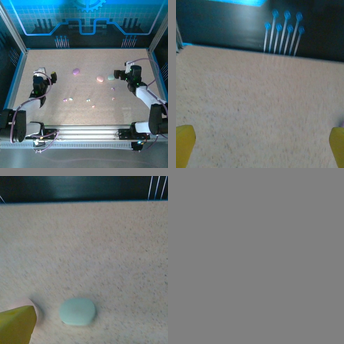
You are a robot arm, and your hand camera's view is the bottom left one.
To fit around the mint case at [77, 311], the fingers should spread 2 inches.
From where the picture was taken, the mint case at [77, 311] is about 8 inches away.
